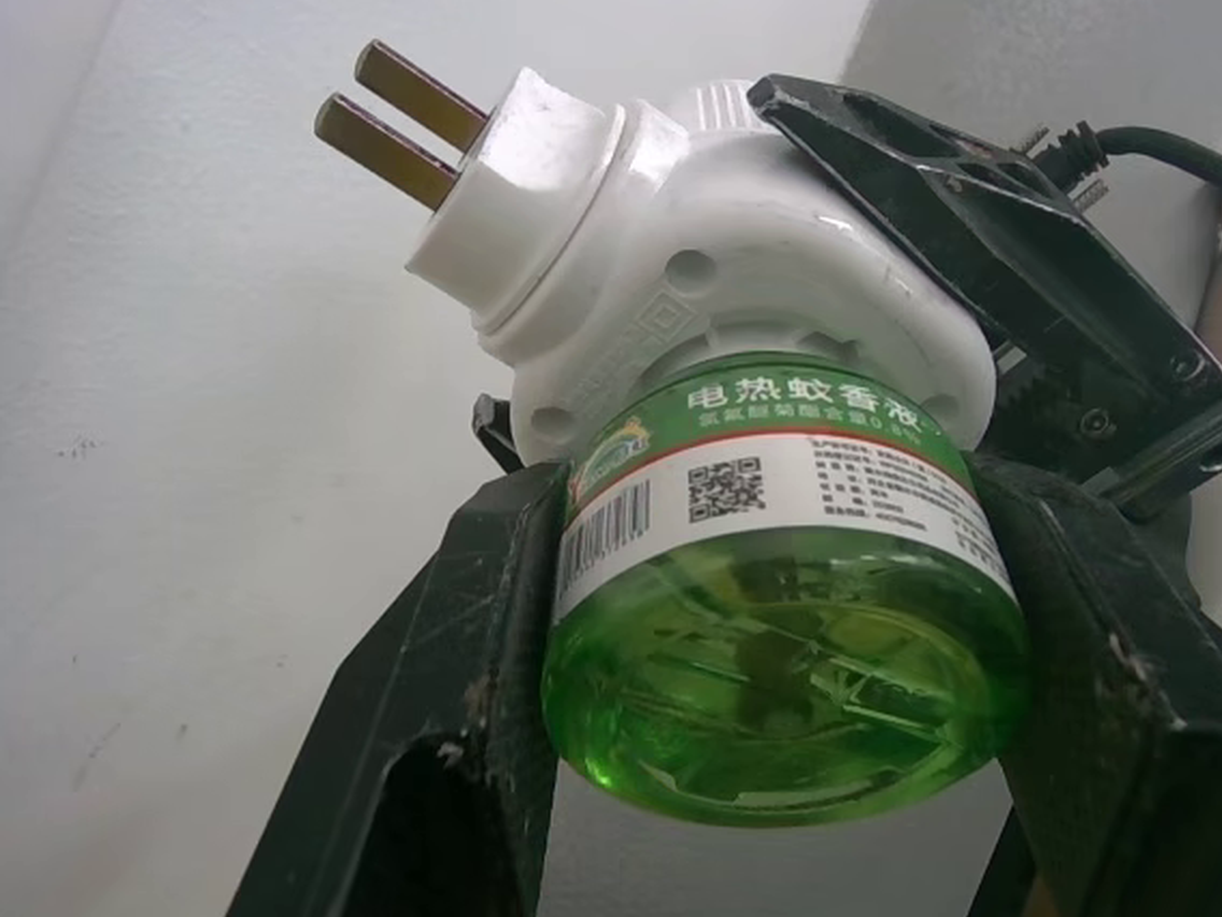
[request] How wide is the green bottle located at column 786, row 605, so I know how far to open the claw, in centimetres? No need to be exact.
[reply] The estimated width of the green bottle located at column 786, row 605 is 4 cm.
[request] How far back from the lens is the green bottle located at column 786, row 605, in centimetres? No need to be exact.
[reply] The green bottle located at column 786, row 605 sits 6 cm from the camera.
